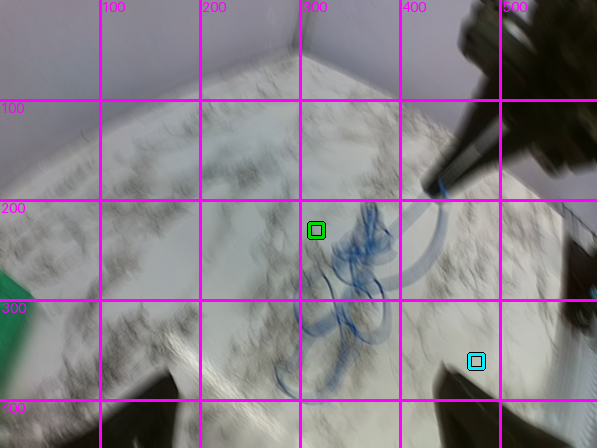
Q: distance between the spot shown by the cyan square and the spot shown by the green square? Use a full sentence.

In the real scene, the spot shown by the cyan square and the spot shown by the green square are separated by 23.3 centimeters, point to point.

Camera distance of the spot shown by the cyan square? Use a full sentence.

The spot shown by the cyan square lies at roughly 28.7 centimeters from the camera.

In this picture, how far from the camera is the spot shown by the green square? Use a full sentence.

The distance between the lens and the spot shown by the green square is 35.4 centimeters.

